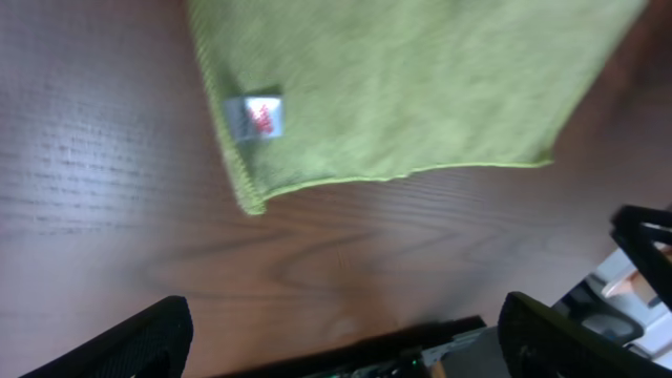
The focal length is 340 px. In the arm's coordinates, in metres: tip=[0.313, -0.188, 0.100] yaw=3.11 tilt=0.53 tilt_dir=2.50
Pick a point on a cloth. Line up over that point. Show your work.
Cloth: at (425, 84)
Spot straight below the gripper: (241, 120)
Offset right in the picture ≈ 0.111 m
Offset up in the picture ≈ -0.003 m
Picture right, in the arm's axes = (cos(yaw), sin(yaw)) = (cos(3.11), sin(3.11)) = (-1.000, 0.032)
Picture up, in the arm's axes = (-sin(yaw), cos(yaw)) = (-0.032, -1.000)
Move = offset right × picture right + offset up × picture up = 0.111 × (-1.000, 0.032) + (-0.003) × (-0.032, -1.000) = (-0.111, 0.007) m
New position = tip + move = (0.313, -0.188) + (-0.111, 0.007) = (0.202, -0.181) m
Distance to move = √((-0.111)² + 0.007²) = 0.111 m
Lined up before moving (within 0.02 m)? 0.111 ≥ 0.02, so no
